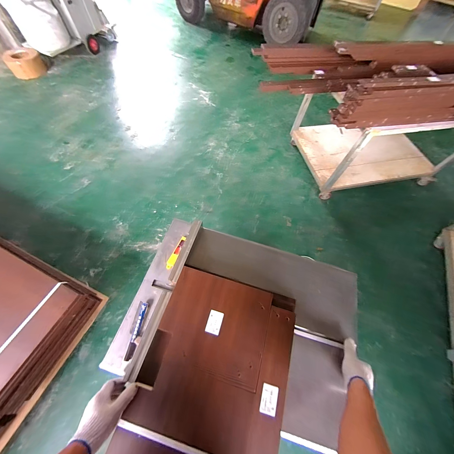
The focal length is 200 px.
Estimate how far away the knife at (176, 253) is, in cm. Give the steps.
Edges: (184, 236), (167, 269)
Actual span across the view: about 14.4 cm
Span in the image = sqrt((184 - 167)^2 + (269 - 236)^2) = 37 px
Distance = focal length * actual span / span in the image = 200 * 14.4 / 37 = 77.8 cm
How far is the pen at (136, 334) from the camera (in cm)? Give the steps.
Edges: (144, 302), (126, 361)
Actual span across the view: about 19.2 cm
Span in the image = sqrt((144 - 126)^2 + (361 - 302)^2) = 62 px
Distance = focal length * actual span / span in the image = 200 * 19.2 / 62 = 61.9 cm
